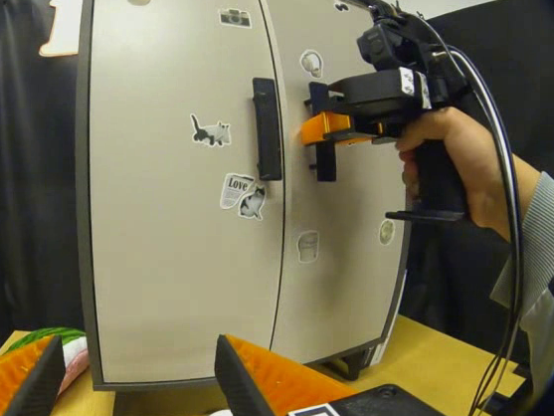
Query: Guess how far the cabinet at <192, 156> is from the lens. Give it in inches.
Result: 14.0
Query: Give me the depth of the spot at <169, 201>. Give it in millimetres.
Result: 347
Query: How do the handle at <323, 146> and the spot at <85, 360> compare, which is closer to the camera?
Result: handle at <323, 146>
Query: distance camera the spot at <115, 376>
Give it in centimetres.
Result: 33.7
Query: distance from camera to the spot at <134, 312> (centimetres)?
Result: 34.0
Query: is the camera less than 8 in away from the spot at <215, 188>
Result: No.
